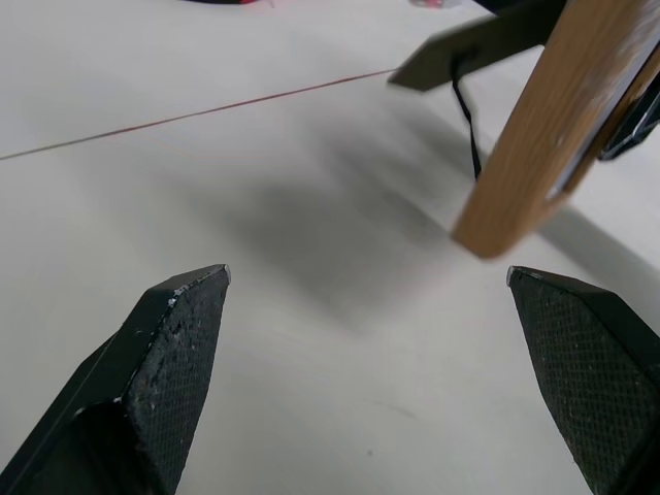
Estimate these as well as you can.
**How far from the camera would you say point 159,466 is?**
I'd estimate 63 millimetres.

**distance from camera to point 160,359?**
64 millimetres.

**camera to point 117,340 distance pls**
Point 117,340 sits about 64 millimetres away.

